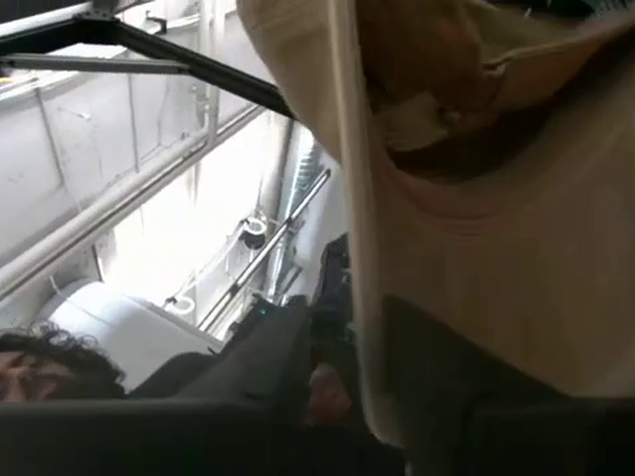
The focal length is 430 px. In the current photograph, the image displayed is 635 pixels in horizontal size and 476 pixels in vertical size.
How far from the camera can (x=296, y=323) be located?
0.279 ft

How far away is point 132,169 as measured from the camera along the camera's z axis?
317.2cm

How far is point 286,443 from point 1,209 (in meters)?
2.90

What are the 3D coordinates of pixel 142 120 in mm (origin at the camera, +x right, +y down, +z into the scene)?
(-1276, -851, 3087)

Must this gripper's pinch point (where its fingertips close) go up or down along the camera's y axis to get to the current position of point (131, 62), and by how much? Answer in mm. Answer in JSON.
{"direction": "up", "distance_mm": 335}

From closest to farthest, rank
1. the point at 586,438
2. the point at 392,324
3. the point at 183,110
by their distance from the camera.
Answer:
the point at 586,438 → the point at 392,324 → the point at 183,110

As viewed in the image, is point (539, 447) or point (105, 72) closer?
point (539, 447)

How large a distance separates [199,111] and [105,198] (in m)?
1.11

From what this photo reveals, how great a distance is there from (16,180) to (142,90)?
1.05 metres

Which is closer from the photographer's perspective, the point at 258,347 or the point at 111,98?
the point at 258,347

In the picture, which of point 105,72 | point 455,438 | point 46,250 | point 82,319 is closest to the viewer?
point 455,438

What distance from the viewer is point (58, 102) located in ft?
7.96

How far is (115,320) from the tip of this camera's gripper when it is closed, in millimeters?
3246

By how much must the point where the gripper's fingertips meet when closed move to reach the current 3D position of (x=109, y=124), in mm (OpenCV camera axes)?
(-1399, -774, 2713)

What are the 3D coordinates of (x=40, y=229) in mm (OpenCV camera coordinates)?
(-1743, -54, 2634)

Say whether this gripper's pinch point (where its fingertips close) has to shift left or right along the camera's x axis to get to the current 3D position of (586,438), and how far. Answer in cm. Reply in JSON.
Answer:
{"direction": "right", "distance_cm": 1.8}

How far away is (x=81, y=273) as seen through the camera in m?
3.14

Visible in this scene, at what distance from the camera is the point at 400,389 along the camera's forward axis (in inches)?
3.49

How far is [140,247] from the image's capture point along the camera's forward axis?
140.32 inches

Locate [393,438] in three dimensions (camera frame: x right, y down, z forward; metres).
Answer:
(0.016, 0.043, 0.091)

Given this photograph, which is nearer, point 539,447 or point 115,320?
point 539,447

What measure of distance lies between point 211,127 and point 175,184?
57.0cm

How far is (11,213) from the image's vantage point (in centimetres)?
240.8

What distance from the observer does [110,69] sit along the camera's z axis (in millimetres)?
748

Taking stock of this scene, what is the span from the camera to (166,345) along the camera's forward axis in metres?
2.86

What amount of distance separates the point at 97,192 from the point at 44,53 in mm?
2456

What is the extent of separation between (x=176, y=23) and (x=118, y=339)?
2236 millimetres
